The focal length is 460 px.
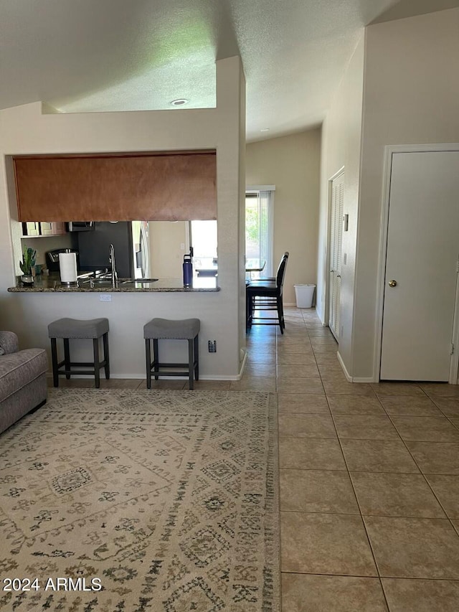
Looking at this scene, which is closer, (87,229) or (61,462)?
(61,462)

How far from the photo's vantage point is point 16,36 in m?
2.67

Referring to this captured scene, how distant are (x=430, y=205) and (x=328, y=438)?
217 cm

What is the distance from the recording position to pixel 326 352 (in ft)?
17.1

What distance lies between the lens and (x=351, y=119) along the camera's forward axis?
14.2 ft

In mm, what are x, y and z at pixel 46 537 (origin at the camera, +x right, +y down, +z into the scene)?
(-849, 1074, 2125)

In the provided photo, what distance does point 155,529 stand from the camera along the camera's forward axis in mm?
2176

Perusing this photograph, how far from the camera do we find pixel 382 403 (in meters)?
3.73

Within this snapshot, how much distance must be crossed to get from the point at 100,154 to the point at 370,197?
242cm

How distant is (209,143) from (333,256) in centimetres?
288

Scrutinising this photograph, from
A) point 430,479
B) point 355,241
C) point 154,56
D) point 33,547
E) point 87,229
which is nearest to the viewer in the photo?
point 33,547

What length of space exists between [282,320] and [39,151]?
11.8ft

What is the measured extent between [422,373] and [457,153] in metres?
1.91

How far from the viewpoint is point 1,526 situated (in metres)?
2.20

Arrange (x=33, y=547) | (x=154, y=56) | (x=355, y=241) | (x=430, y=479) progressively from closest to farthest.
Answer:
(x=33, y=547) → (x=430, y=479) → (x=154, y=56) → (x=355, y=241)

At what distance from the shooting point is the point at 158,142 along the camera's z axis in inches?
157

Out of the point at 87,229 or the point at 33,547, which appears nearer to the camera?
the point at 33,547

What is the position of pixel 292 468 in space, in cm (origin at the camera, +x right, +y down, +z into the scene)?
(38, 97, 273)

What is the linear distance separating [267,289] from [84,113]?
3.09 meters

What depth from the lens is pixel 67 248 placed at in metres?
5.96

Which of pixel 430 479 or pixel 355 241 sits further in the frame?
pixel 355 241

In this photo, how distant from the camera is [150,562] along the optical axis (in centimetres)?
196

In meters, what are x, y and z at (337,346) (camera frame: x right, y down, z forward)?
(1.28, 0.49, 5.43)
